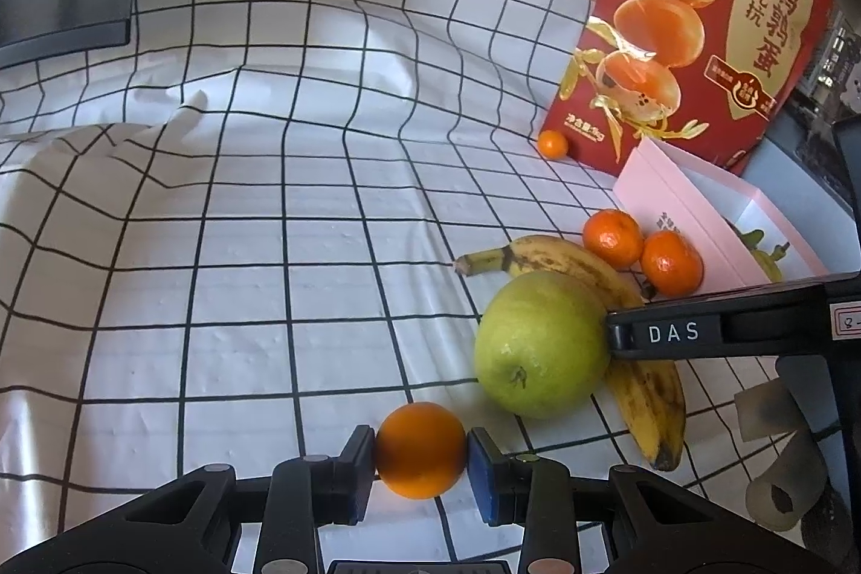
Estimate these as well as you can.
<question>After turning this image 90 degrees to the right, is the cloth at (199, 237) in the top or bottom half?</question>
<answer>Top</answer>
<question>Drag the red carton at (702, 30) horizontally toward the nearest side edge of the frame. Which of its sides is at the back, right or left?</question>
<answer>Left</answer>
